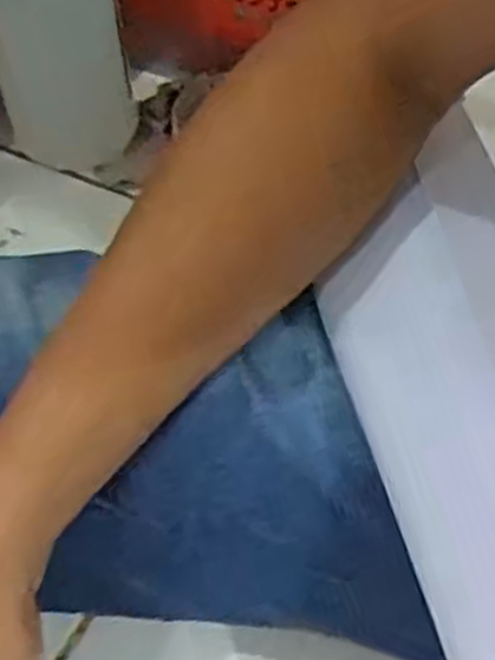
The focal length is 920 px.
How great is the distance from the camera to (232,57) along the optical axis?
0.676m

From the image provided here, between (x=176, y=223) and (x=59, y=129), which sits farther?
(x=59, y=129)

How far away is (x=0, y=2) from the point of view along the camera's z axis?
1.908 feet

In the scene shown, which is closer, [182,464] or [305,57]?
[305,57]

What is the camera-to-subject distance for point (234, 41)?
26.04 inches

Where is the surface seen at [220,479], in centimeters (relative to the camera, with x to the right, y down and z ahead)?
(-1.1, 6.1, 39.0)

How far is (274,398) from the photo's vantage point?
0.392 meters

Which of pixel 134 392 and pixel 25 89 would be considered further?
pixel 25 89

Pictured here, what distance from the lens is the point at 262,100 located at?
1.153 feet

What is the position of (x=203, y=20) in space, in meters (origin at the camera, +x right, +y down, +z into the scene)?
(-0.031, -0.217, 0.639)

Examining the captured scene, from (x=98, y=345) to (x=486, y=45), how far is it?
18.8 cm

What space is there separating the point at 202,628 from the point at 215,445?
0.373ft

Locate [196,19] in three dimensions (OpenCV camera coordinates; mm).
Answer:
(-35, -216, 636)

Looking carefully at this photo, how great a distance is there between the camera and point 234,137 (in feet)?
1.162

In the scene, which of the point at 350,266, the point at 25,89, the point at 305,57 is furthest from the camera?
the point at 25,89

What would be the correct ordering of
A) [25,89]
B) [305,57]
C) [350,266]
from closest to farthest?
1. [305,57]
2. [350,266]
3. [25,89]

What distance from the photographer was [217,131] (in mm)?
355

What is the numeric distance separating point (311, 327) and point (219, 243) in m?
0.059

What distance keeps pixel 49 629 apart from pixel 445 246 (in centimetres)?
25.9

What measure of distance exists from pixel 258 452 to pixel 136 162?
32.0 cm

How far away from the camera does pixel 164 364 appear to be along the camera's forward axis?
0.363m

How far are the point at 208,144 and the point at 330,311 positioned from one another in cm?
8.7

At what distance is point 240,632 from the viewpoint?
0.451 m
